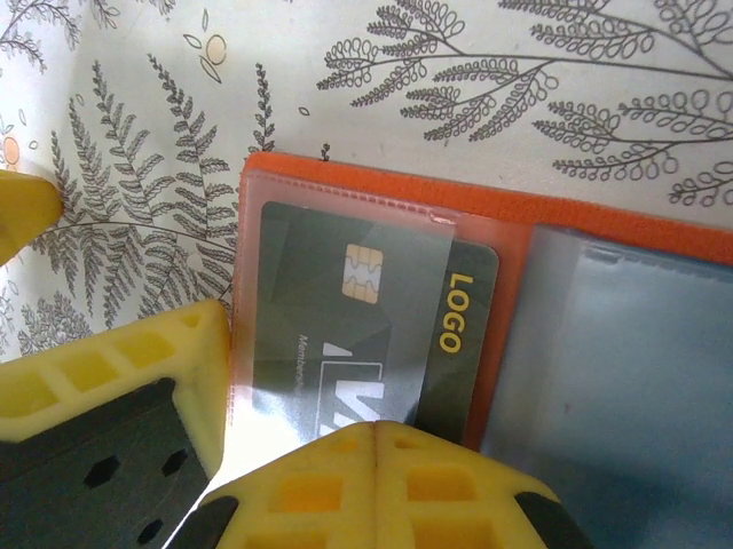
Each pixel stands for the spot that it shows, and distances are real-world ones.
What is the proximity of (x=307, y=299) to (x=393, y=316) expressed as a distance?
2.2 cm

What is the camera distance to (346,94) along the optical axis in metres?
0.097

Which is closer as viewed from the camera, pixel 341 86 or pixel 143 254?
pixel 341 86

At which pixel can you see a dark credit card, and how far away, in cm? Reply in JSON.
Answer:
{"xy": [345, 321], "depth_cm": 9.6}

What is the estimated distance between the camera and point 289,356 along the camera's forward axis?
0.105m

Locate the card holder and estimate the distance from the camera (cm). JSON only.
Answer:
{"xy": [378, 189], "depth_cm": 8.8}

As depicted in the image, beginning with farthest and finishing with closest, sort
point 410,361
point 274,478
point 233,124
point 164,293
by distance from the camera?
point 164,293, point 233,124, point 410,361, point 274,478

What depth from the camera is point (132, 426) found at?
7.8cm

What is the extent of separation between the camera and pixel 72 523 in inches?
2.93

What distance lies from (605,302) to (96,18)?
0.538 feet

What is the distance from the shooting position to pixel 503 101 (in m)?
0.081

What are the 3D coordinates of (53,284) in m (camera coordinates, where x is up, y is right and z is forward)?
(-0.004, -0.129, 0.180)

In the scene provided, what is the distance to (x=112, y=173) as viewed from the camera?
0.482ft

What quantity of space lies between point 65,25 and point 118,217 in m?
0.067

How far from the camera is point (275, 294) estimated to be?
0.105 meters

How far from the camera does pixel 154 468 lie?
0.087 m

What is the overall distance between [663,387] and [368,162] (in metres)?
0.068

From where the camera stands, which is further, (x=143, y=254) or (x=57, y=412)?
(x=143, y=254)

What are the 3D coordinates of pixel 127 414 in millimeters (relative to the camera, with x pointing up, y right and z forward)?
(-24, -42, 77)
